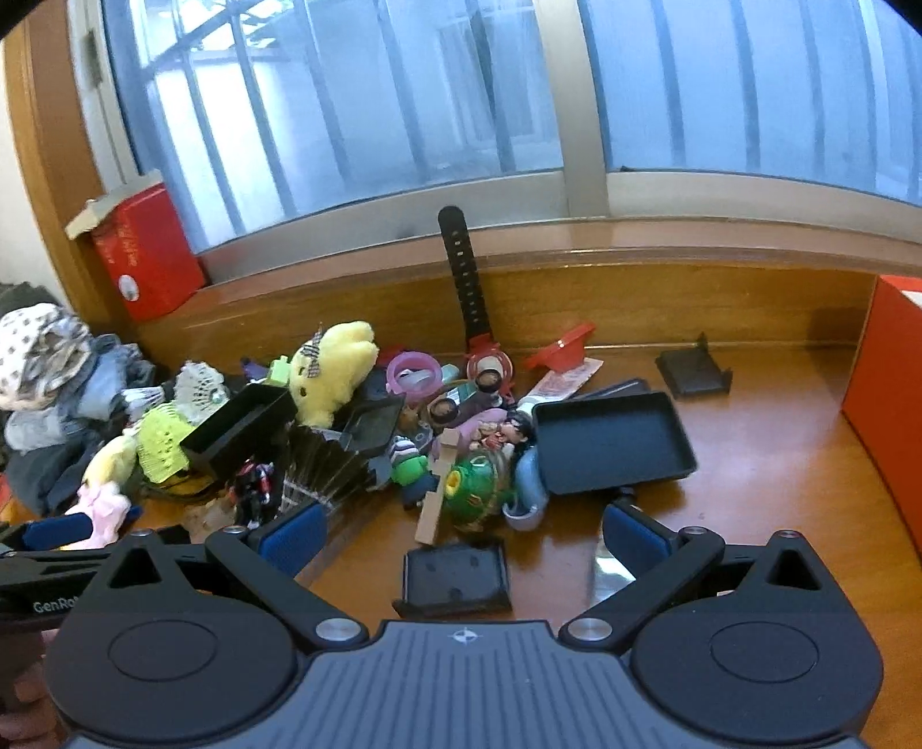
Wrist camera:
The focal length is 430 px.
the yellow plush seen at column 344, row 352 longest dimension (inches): 3.6
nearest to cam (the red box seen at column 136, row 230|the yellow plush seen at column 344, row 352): yellow plush
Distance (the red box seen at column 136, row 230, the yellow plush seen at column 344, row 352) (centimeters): 42.9
